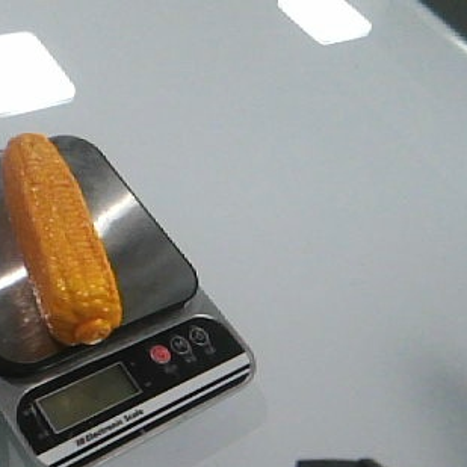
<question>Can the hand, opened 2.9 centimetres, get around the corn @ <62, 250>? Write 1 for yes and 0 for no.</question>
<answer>0</answer>
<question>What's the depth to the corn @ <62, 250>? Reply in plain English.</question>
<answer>Somewhere near 36.8 centimetres.</answer>
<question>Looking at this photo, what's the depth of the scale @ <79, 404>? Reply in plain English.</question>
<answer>The depth is 38.1 centimetres.</answer>
